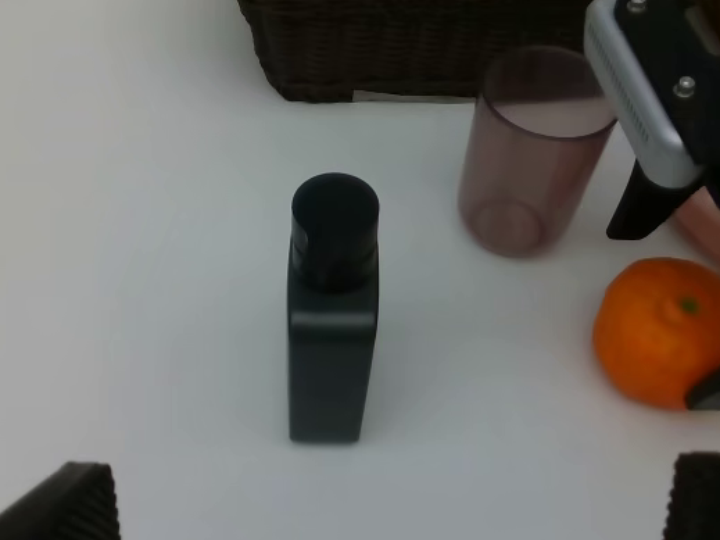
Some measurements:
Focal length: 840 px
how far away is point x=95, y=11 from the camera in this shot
The depth is 57.5 cm.
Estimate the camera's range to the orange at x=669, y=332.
Around 38.4 cm.
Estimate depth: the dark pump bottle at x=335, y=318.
I'd say 29.6 cm.
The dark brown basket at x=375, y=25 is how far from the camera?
47.5 cm, roughly.
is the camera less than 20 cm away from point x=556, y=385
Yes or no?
no
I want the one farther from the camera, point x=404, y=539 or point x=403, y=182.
That's point x=403, y=182.
